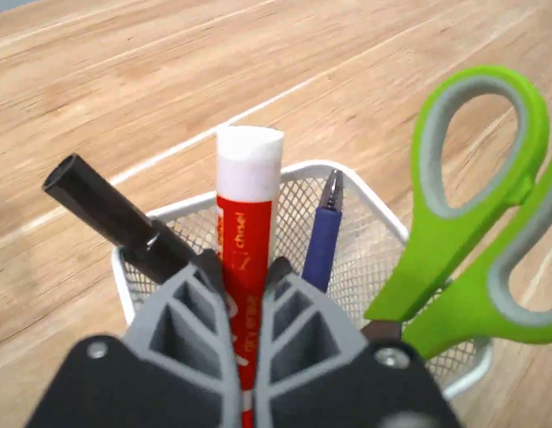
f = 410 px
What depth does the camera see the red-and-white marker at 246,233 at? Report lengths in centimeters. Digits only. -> 10.3
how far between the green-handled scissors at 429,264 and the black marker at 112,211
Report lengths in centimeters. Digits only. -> 9.7
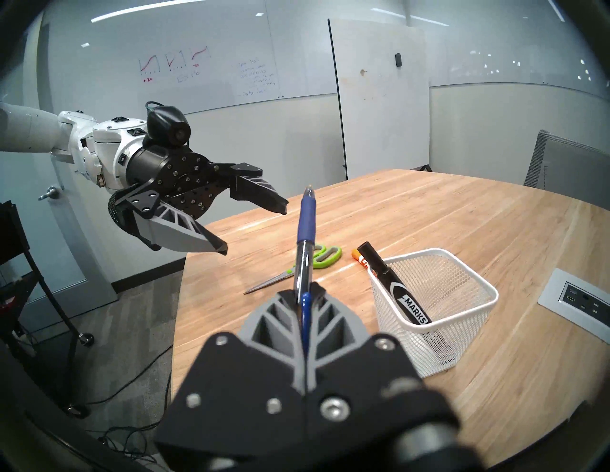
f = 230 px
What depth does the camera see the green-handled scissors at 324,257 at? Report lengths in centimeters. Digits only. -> 46.2
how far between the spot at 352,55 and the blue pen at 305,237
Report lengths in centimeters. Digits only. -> 230.4
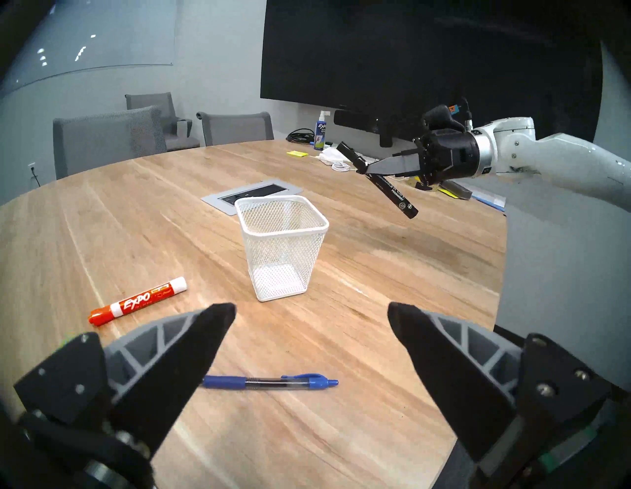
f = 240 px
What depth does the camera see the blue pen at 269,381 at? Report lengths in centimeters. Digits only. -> 21.5
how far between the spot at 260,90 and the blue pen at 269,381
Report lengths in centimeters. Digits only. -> 159.6
